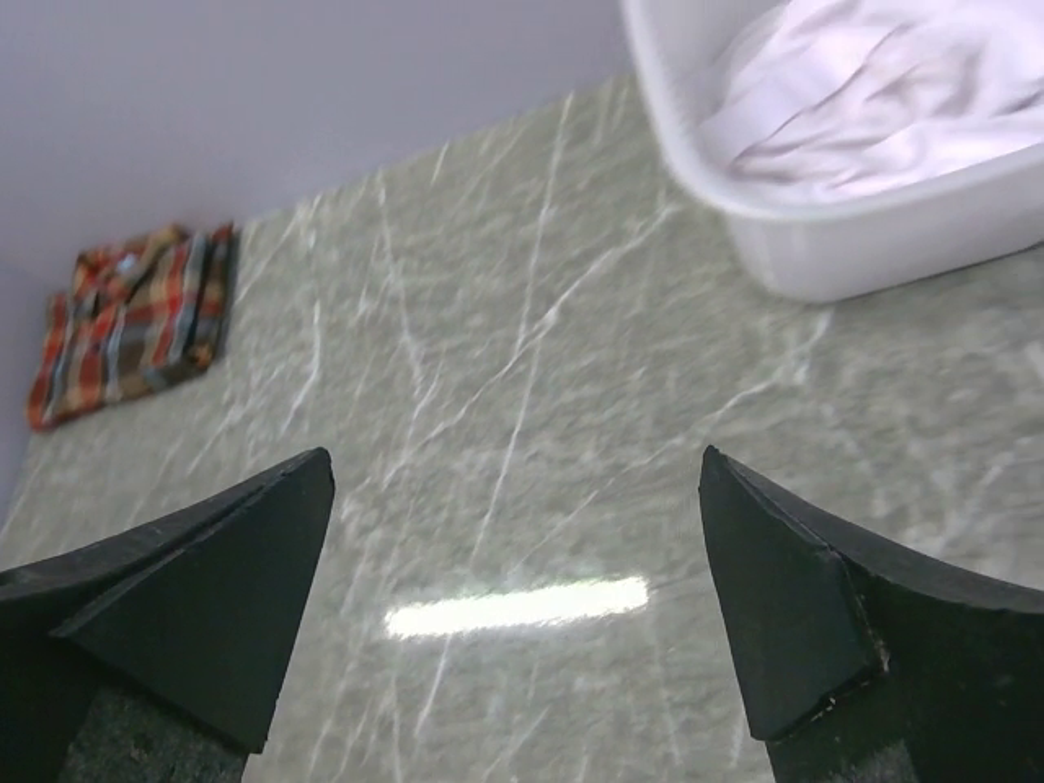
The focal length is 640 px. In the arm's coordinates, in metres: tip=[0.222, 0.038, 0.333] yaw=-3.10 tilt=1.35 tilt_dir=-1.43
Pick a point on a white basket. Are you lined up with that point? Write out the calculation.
White basket: at (849, 229)
Going straight down, the gripper lands at: (730, 618)
Error right in the picture ~ 0.109 m
Error up in the picture ~ 0.197 m
Picture right, in the arm's axes = (cos(yaw), sin(yaw)) = (cos(-3.10), sin(-3.10)) = (-0.999, -0.042)
Picture up, in the arm's axes = (-sin(yaw), cos(yaw)) = (0.042, -0.999)
Move = error right * picture right + error up * picture up = 0.109 * (-0.999, -0.042) + 0.197 * (0.042, -0.999) = (-0.101, -0.201) m
New position = tip + move = (0.222, 0.038) + (-0.101, -0.201) = (0.121, -0.163) m
Distance to move = sqrt((-0.101)**2 + (-0.201)**2) = 0.225 m
Lined up (within 0.02 m)? 0.225 >= 0.02, so no
